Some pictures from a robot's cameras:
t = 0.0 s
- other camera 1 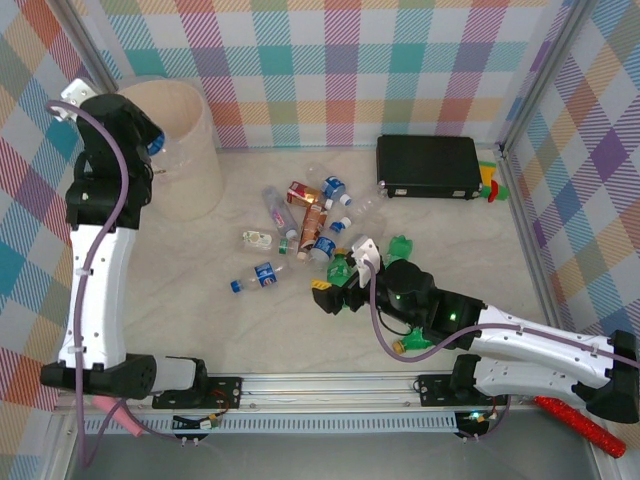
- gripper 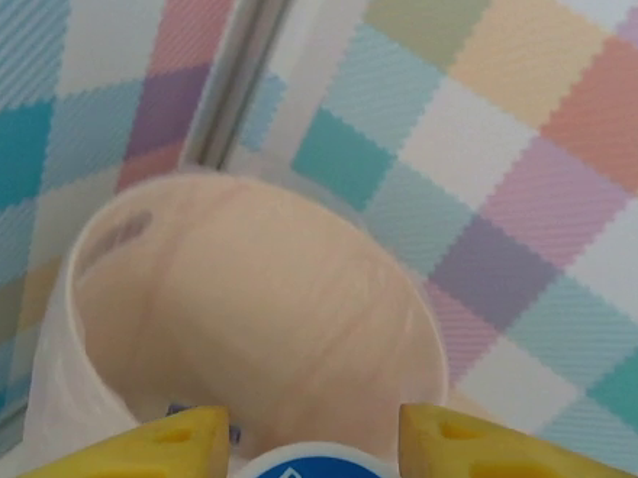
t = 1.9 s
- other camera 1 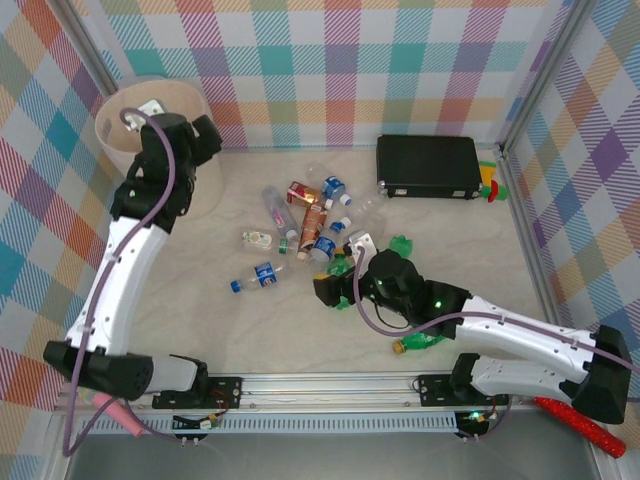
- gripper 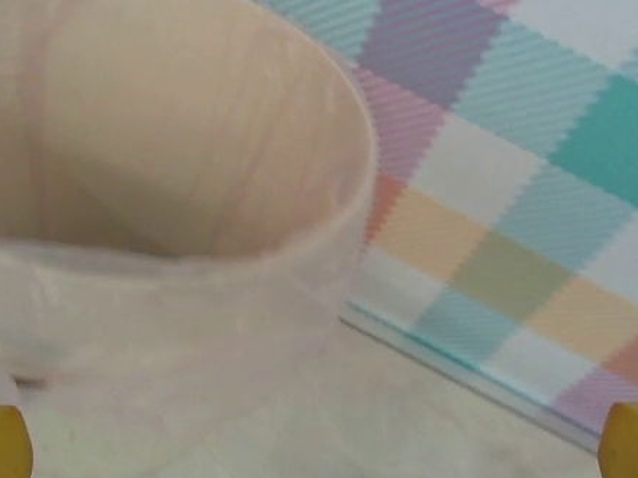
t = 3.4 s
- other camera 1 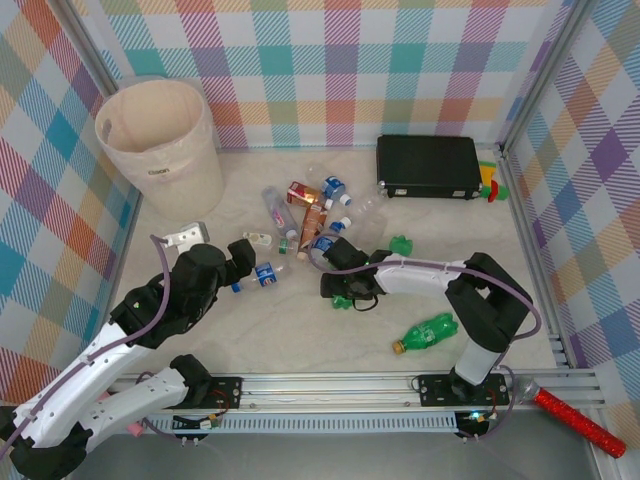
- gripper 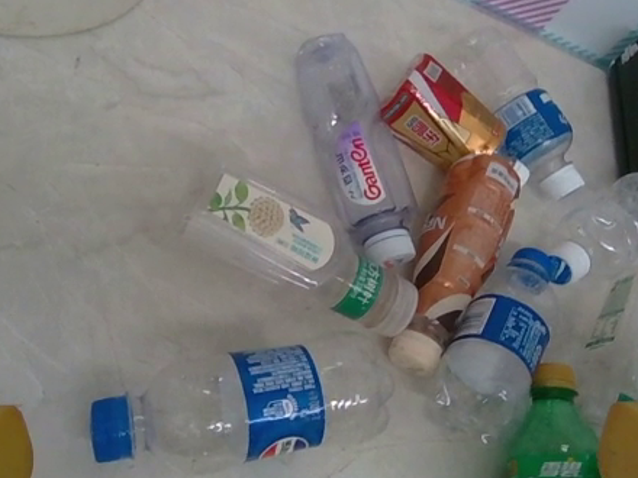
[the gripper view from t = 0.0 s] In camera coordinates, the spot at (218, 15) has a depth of 18.7 inches.
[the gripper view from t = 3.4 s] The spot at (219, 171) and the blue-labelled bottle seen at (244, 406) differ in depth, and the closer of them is the blue-labelled bottle seen at (244, 406).
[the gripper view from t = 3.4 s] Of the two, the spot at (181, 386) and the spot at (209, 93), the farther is the spot at (209, 93).
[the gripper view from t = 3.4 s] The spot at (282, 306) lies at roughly 14.7 inches from the camera.
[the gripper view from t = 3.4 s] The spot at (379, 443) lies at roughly 14.2 inches from the camera.
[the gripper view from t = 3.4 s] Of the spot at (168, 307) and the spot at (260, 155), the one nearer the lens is the spot at (168, 307).
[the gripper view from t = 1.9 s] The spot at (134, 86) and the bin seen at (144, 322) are 10.0 inches apart.
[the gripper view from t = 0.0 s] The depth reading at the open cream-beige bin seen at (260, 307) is 21.2 inches.
